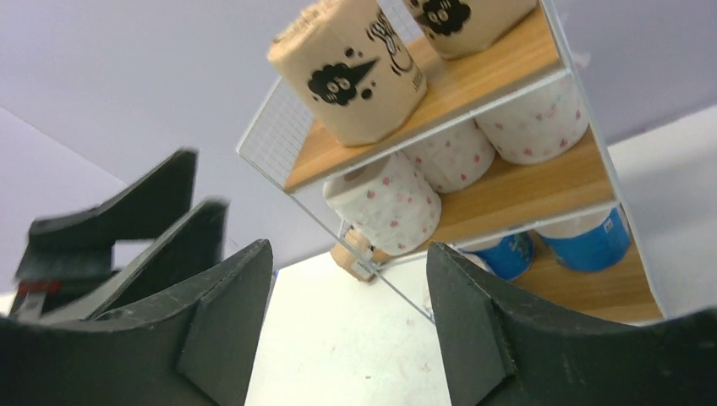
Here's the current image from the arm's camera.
**Question:** how far away is point 498,144 from the camera in this shot
Reply in plain English.
**Answer:** That's 429 millimeters.

**Question:** how far away is point 647,106 from the camera in this shot
Reply in plain English.
**Answer:** That's 610 millimeters.

**Question:** how far away is point 473,183 from the camera in this shot
Reply in plain English.
**Answer:** That's 464 millimeters.

**Question:** how far away is point 536,180 from the camera in this shot
Reply in plain English.
**Answer:** That's 403 millimeters.

**Question:** how far away is point 705,204 from the camera in this shot
Reply in plain English.
**Answer:** That's 508 millimeters.

